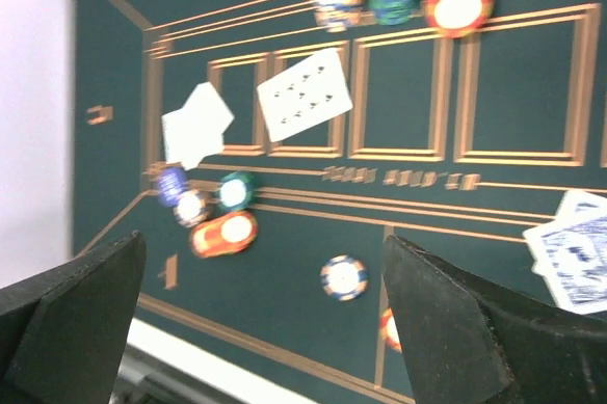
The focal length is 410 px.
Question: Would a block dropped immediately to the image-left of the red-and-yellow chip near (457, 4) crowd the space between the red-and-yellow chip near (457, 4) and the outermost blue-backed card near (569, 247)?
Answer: No

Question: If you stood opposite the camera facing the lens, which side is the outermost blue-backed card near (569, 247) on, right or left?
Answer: Left

